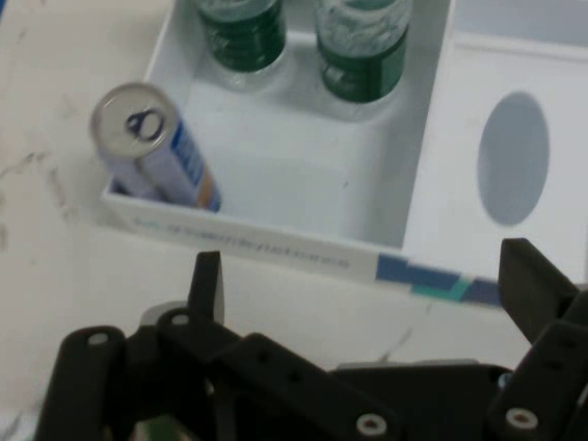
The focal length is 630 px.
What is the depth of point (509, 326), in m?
0.419
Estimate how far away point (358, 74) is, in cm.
41.7
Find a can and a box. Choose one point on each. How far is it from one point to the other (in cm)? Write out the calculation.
Can: pixel (152, 156), depth ≈ 35.2 cm
Box: pixel (397, 203), depth ≈ 45.5 cm
Offset in the image plane ≈ 16.3 cm
Depth offset = 45.5 − 35.2 = 10.3 cm
Total distance = √(offset in the image plane² + depth offset²) = √(16.3² + 10.3²) = 19.3 cm
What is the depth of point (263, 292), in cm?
44.8
